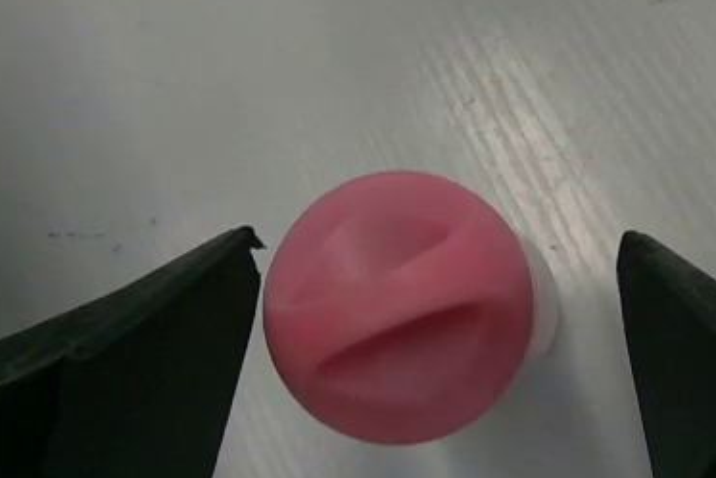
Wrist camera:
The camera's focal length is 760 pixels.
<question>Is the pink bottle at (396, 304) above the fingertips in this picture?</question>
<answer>no</answer>
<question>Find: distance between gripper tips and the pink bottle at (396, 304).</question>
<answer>4.6 centimeters</answer>
